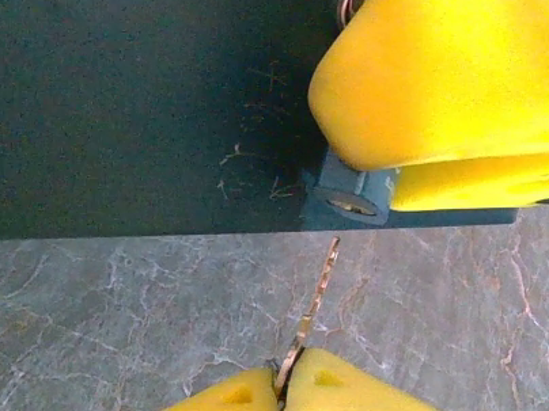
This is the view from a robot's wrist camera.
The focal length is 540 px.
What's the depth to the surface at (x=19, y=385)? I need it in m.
Around 0.147 metres

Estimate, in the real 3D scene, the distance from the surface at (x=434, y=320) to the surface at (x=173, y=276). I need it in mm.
Around 129 millimetres

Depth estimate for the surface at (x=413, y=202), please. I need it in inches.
Around 3.7 inches

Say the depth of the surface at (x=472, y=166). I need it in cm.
Around 8.4 centimetres

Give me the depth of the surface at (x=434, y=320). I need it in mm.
Around 250 millimetres

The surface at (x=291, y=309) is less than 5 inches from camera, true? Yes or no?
No

